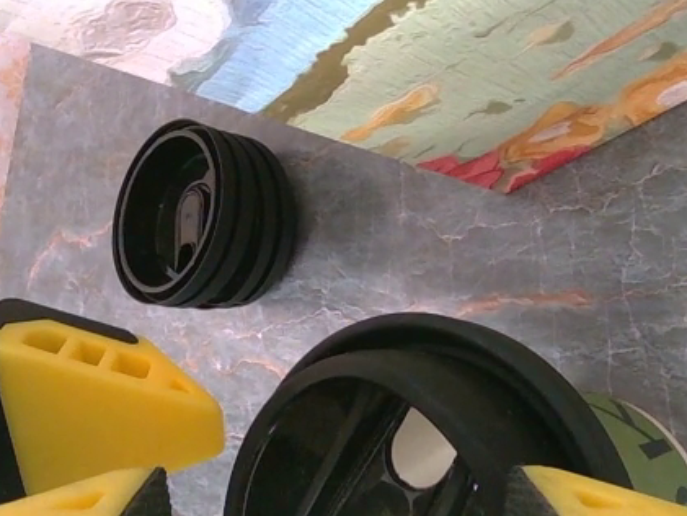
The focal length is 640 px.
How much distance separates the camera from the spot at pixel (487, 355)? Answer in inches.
5.0 inches
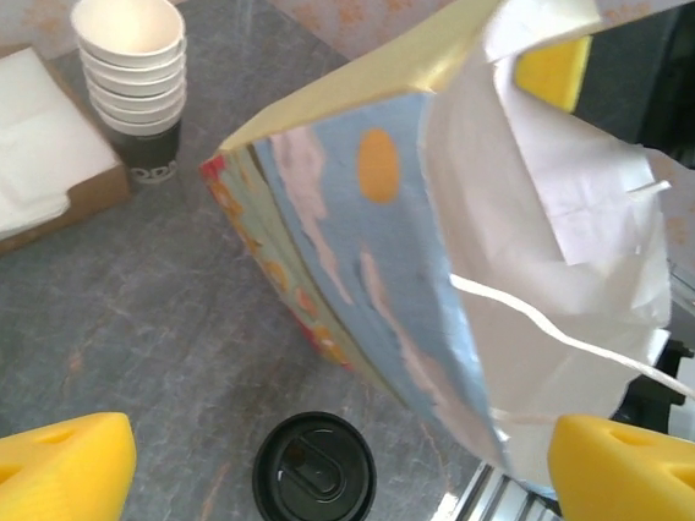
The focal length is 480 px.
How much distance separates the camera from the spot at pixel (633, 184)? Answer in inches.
10.2 inches
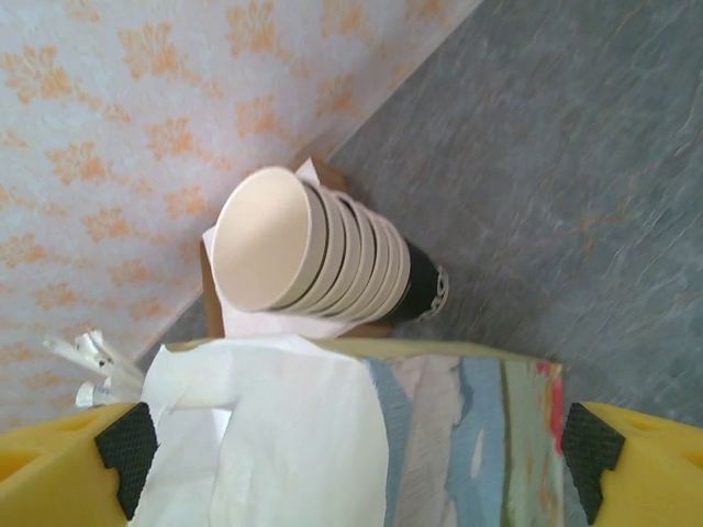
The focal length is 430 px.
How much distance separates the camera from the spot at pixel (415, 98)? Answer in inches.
18.7 inches
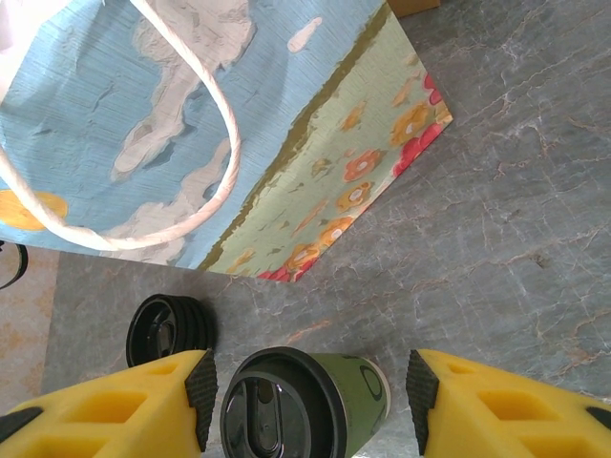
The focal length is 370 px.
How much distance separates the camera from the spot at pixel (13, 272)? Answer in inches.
27.0 inches
